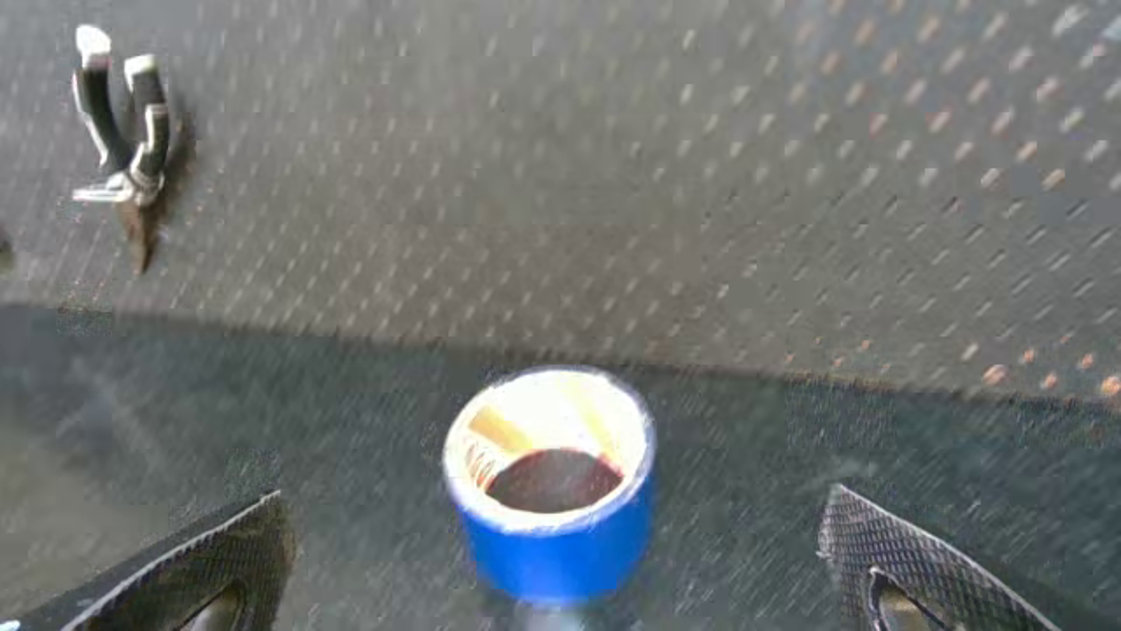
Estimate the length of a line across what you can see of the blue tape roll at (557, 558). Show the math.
True span ≈ 7.9 cm
Edges: (449, 485), (652, 485)
Span in the image = 652 − 449 = 203 px
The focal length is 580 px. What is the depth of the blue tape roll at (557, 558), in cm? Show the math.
Depth = focal length × true span / span in the image = 580 × 7.9 / 203 = 22.6 cm
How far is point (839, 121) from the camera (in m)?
0.277
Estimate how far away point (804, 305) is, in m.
0.319
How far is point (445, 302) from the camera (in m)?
0.377
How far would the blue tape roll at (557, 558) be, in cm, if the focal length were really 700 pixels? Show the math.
Depth = focal length × true span / span in the image = 700 × 7.9 / 203 = 27.2 cm
